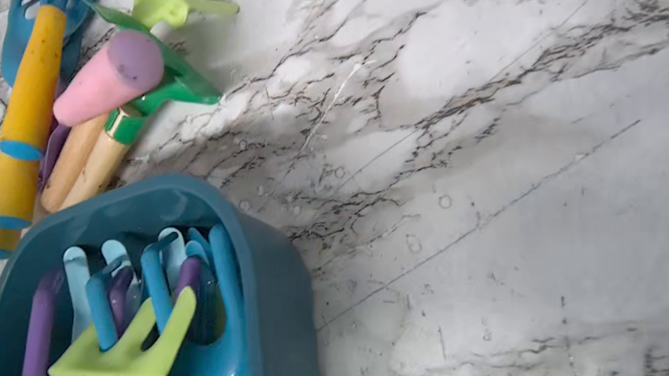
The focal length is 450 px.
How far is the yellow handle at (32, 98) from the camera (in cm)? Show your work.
Physical span ≈ 10.2 cm
Edges: (18, 158), (55, 7)
Span in pixels = √((55 − 18)² + (158 − 7)²) = 155 px
Depth = focal length × physical span ÷ span in pixels = 450 × 10.2 ÷ 155 = 29.6 cm
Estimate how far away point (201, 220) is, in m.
0.202
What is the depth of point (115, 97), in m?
0.229
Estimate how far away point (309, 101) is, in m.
0.240
